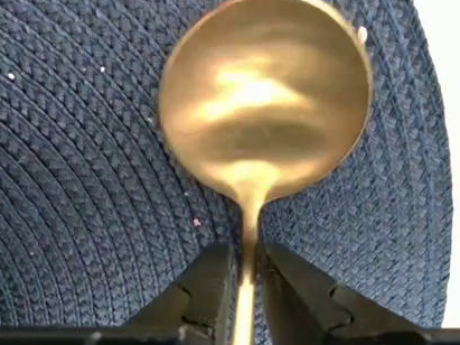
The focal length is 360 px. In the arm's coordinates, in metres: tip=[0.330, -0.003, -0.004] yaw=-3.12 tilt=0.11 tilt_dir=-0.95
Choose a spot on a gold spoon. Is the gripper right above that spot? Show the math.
Gold spoon: at (253, 108)
Going straight down, the gripper lands at: (248, 249)
Offset right in the image ≈ 0.000 m
Offset up in the image ≈ 0.042 m
Image right, in the arm's axes = (cos(yaw), sin(yaw)) = (cos(-3.12), sin(-3.12)) = (-1.000, -0.022)
Image up, in the arm's axes = (-sin(yaw), cos(yaw)) = (0.022, -1.000)
Move = offset right * image right + offset up * image up = 0.000 * (-1.000, -0.022) + 0.042 * (0.022, -1.000) = (0.001, -0.042) m
Goal = tip + move = (0.330, -0.003) + (0.001, -0.042) = (0.331, -0.045) m
Distance to move = sqrt(0.001^2 + (-0.042)^2) = 0.042 m
Lined up (within 0.02 m)? 0.042 >= 0.02, so no
